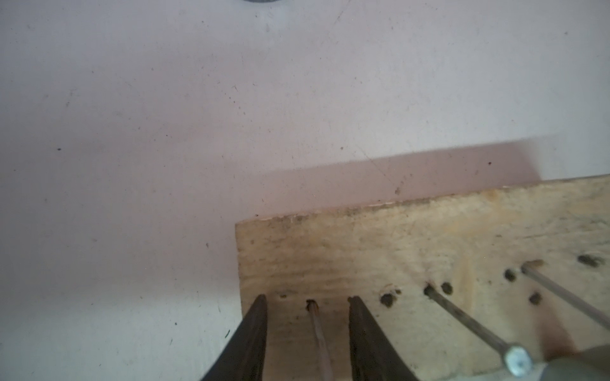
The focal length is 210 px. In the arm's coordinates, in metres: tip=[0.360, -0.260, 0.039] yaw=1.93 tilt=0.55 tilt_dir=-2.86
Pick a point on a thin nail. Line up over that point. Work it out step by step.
Thin nail: pixel (316, 330)
Going straight down, the gripper lands at: (306, 307)
Offset right in the picture ~ 0.004 m
Offset up in the picture ~ -0.007 m
Picture right, in the arm's axes = (cos(yaw), sin(yaw)) = (cos(1.93), sin(1.93)) = (-0.352, 0.936)
Picture up, in the arm's axes = (-sin(yaw), cos(yaw)) = (-0.936, -0.352)
Move = offset right * picture right + offset up * picture up = 0.004 * (-0.352, 0.936) + (-0.007) * (-0.936, -0.352) = (0.005, 0.006) m
Goal = tip + move = (0.360, -0.260) + (0.005, 0.006) = (0.365, -0.254) m
Distance to move = sqrt(0.005**2 + 0.006**2) = 0.008 m
Already lined up (within 0.02 m)? 0.008 < 0.02, so yes
